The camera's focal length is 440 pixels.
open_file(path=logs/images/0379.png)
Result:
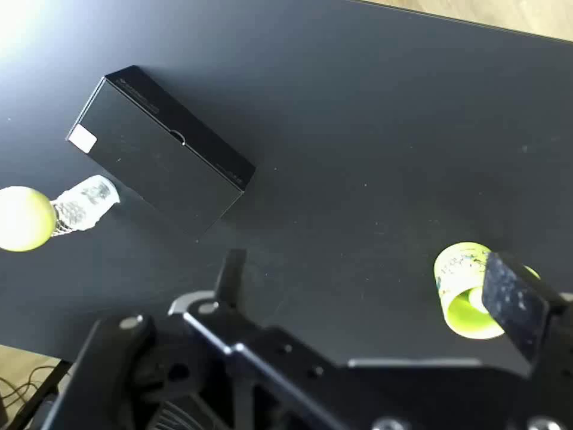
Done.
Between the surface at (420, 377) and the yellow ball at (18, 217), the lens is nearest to the surface at (420, 377).
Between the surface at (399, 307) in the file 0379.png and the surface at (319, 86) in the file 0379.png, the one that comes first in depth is the surface at (319, 86) in the file 0379.png.
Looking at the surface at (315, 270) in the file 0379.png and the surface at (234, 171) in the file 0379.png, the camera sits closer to the surface at (234, 171) in the file 0379.png.
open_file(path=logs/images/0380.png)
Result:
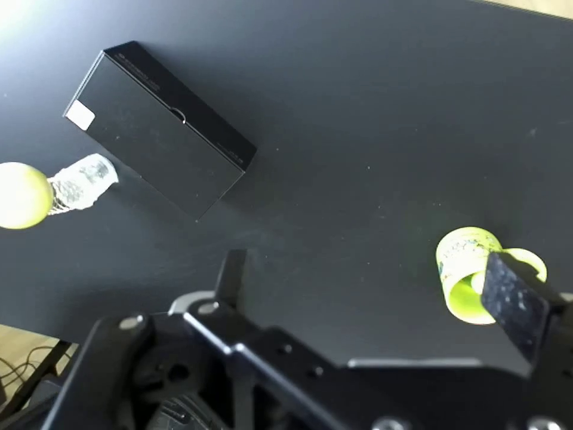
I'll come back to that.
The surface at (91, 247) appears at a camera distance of 27.9 inches.
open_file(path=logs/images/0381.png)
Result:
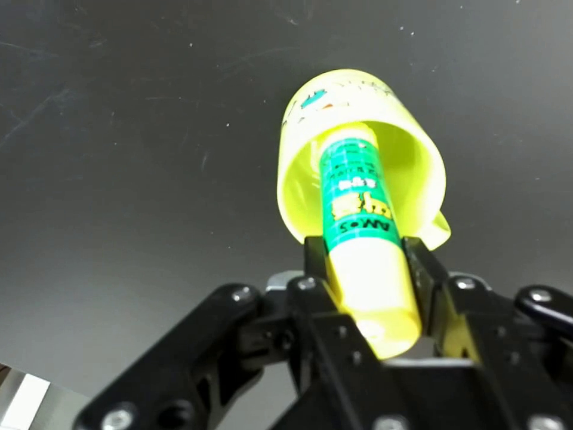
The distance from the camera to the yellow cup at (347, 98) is 8.9 inches.
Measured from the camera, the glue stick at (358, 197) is 6.9 inches away.
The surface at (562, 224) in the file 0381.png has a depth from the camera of 13.7 inches.
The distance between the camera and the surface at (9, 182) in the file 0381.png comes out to 13.1 inches.
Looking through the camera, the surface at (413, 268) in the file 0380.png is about 24.9 inches away.
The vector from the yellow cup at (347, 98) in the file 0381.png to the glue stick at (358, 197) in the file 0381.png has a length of 2.9 inches.
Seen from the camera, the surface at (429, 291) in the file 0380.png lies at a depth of 25.6 inches.
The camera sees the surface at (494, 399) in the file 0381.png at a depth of 3.1 inches.
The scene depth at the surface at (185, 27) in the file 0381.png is 10.9 inches.
